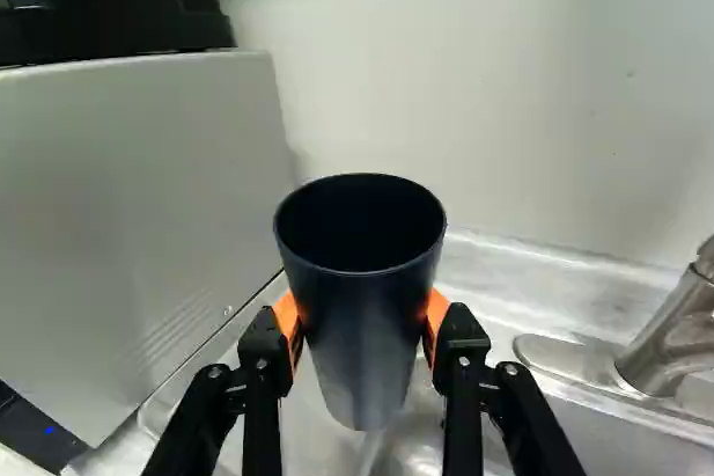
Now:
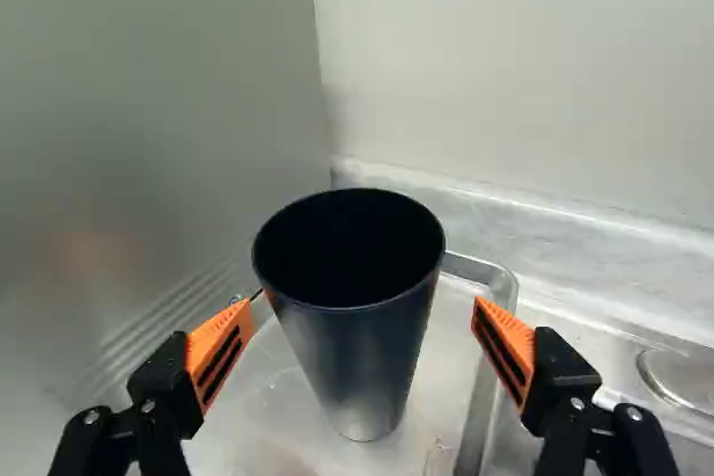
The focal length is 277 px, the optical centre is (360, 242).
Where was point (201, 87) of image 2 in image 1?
[207, 172]
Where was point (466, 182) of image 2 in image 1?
hidden
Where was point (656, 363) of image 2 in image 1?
[527, 342]
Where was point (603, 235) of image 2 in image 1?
[490, 253]
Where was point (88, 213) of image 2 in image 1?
[141, 255]
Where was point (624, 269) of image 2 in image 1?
[508, 276]
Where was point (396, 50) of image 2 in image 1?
[341, 127]
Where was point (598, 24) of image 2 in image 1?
[464, 119]
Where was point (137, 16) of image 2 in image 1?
[171, 141]
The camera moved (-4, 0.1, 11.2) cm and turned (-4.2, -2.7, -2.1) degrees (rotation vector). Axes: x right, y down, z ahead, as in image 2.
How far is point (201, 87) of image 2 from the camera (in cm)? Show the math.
Same point in image 1: (207, 172)
Lens distortion: small
Corrected for the turn = (207, 172) rotated by (4.2, 2.7, 2.1) degrees = (223, 147)
Shift in y = 147 - 87 = 60 px
Pixels from centre = 147 - 242 = -95 px
Depth = (focal length · move down - pixels from centre · move ahead) / shift = (277 · 0.1 - (-95) · 11.2) / 60 = (27.7 - (-1064)) / 60 = 1091.7 / 60 = 18.2 cm
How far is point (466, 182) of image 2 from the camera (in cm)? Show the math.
Same point in image 1: hidden, so can't triangulate
Depth by eye ≈ 33.2 cm
